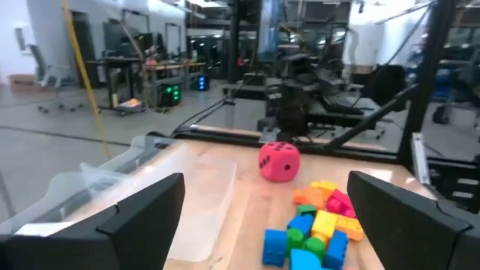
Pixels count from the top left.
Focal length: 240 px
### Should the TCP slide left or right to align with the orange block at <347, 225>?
right

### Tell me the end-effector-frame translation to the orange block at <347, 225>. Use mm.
right: 168 / down: 225 / forward: 239

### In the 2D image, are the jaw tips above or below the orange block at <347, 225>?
above

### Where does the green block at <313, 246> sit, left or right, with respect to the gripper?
right

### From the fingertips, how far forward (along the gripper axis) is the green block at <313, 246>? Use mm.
174

